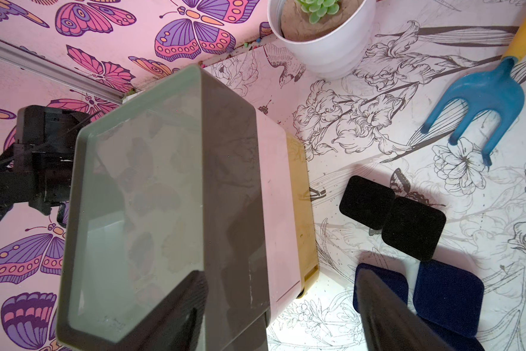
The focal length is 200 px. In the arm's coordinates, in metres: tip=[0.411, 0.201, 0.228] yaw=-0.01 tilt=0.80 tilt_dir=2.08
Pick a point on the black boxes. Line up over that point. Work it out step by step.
Black boxes: at (367, 200)
Going straight down, the gripper lands at: (351, 238)
Offset right in the image: about 0.026 m
Offset up in the image: about 0.048 m
Image right, in the arm's axes = (cos(yaw), sin(yaw)) = (cos(-0.01), sin(-0.01)) = (1.000, -0.010)
Image up, in the arm's axes = (-sin(yaw), cos(yaw)) = (0.010, 1.000)
Move = offset right * image right + offset up * image up = 0.026 * (1.000, -0.010) + 0.048 * (0.010, 1.000) = (0.026, 0.048) m
Goal = tip + move = (0.411, 0.201) + (0.026, 0.048) = (0.437, 0.249) m
Distance to move = sqrt(0.026^2 + 0.048^2) = 0.055 m
Already lined up (within 0.02 m)? 0.055 >= 0.02, so no
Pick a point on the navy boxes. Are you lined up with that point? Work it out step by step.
Navy boxes: at (448, 294)
Going straight down, the gripper lands at: (351, 238)
Offset right in the image: about 0.098 m
Offset up in the image: about -0.047 m
Image right, in the arm's axes = (cos(yaw), sin(yaw)) = (cos(-0.01), sin(-0.01)) = (1.000, -0.010)
Image up, in the arm's axes = (-sin(yaw), cos(yaw)) = (0.010, 1.000)
Move = offset right * image right + offset up * image up = 0.098 * (1.000, -0.010) + (-0.047) * (0.010, 1.000) = (0.098, -0.048) m
Goal = tip + move = (0.411, 0.201) + (0.098, -0.048) = (0.509, 0.153) m
Distance to move = sqrt(0.098^2 + (-0.048)^2) = 0.109 m
Lined up (within 0.02 m)? 0.109 >= 0.02, so no
